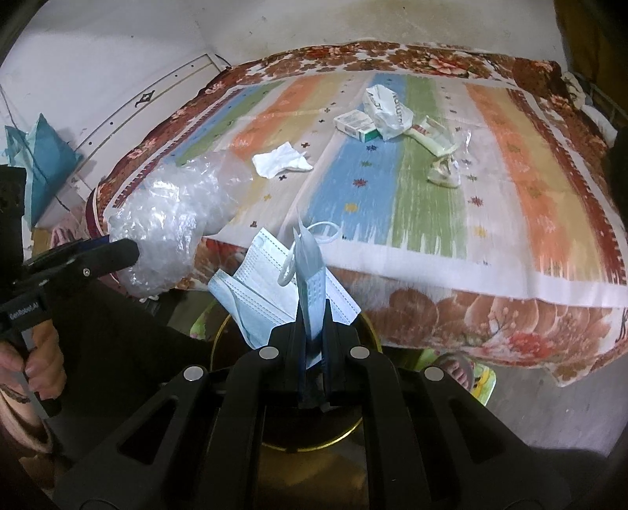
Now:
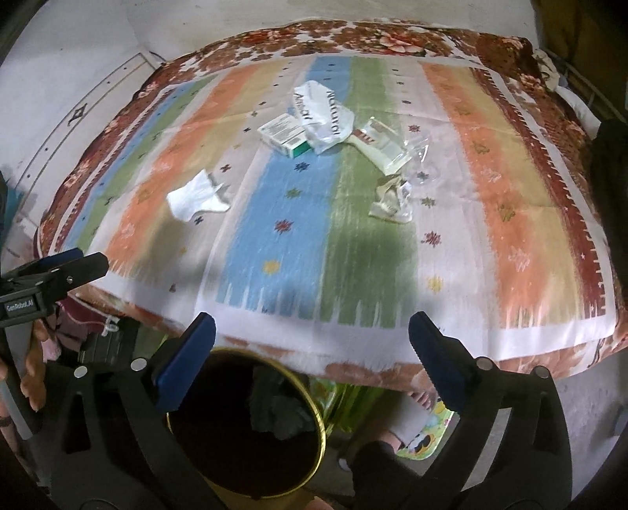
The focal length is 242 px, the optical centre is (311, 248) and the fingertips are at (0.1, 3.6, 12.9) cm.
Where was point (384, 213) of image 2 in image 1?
[439, 176]
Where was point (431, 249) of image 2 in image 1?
[476, 208]
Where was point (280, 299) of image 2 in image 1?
[358, 229]
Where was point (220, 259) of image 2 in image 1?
[305, 202]
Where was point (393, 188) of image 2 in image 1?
[445, 162]
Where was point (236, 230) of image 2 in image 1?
[320, 184]
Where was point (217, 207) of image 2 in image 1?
[303, 166]
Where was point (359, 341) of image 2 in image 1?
[423, 266]
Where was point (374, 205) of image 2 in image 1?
[432, 170]
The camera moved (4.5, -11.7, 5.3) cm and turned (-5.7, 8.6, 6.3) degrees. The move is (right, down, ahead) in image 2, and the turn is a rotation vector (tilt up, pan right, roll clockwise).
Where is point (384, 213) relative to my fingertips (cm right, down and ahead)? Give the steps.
Same point in image 1: (439, 176)
Lens distortion: too large to triangulate
Depth ≈ 27.2 cm
Right of the camera ≈ 8.6 cm
Down from the camera ≈ -4.1 cm
Offset = (right, down, depth) - fingertips = (8.6, -4.1, 27.2) - (0.1, 3.6, 12.9) = (8.5, -7.7, 14.3) cm
Between the fingers? no
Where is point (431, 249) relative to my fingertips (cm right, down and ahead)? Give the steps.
Same point in image 1: (476, 208)
Lens distortion: too large to triangulate
Depth ≈ 26.9 cm
Right of the camera ≈ 14.6 cm
Down from the camera ≈ 0.1 cm
Offset = (right, down, depth) - fingertips = (14.6, 0.1, 26.9) - (0.1, 3.6, 12.9) = (14.5, -3.5, 14.0) cm
Between the fingers? no
